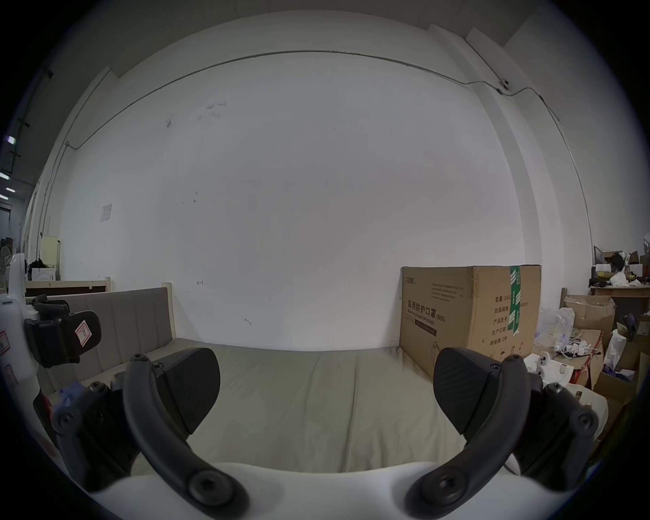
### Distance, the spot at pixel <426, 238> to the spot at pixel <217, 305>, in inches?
Around 54.1 inches, point to point.

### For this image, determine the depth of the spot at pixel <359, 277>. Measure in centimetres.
That's 109.1 centimetres.

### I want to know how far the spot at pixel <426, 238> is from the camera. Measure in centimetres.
About 111.2 centimetres.

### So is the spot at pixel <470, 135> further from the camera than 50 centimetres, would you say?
yep

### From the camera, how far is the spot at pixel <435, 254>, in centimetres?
The depth is 110.9 centimetres.

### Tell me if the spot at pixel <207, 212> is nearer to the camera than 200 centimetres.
yep

